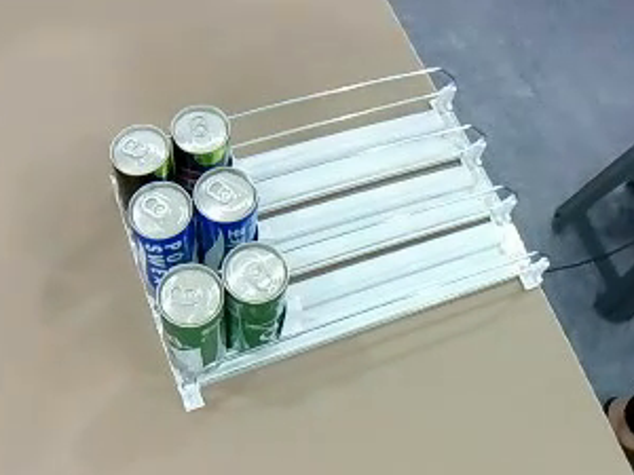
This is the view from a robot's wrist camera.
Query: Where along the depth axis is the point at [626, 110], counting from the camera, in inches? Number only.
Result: 80.0
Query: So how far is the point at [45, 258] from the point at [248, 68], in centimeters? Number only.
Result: 30.7
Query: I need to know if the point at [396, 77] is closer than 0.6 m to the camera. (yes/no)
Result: no
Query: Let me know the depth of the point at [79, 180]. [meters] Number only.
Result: 0.770
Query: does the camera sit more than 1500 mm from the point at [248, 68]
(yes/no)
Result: no
